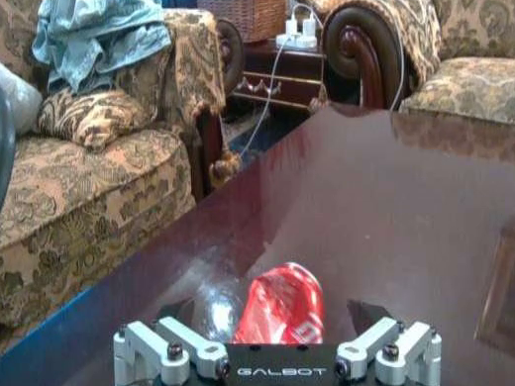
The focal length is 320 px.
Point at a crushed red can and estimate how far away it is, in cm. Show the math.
Pixel: (279, 304)
Edges: (246, 303), (323, 303)
Size in pixels = 323 − 246 = 77 px
Real size ≈ 6.8 cm
Depth = focal length × real size / size in pixels = 320 × 6.8 / 77 = 28.3 cm
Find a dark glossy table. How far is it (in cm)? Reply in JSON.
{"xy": [410, 187], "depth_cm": 52.5}
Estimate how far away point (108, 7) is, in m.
0.96
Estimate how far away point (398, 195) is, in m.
0.51
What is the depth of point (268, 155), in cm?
64.7
